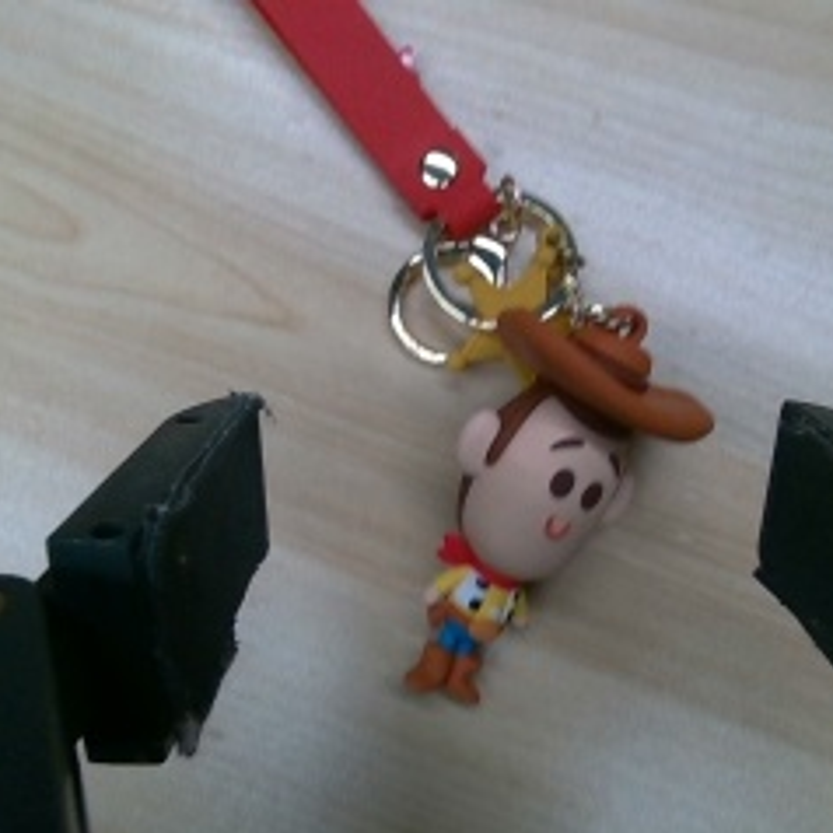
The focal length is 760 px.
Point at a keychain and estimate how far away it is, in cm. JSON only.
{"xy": [547, 446], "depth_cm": 12.4}
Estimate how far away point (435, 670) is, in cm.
13.9
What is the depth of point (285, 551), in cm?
14.7
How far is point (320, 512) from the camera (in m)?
0.148
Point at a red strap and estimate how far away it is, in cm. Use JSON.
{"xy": [341, 47], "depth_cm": 14.9}
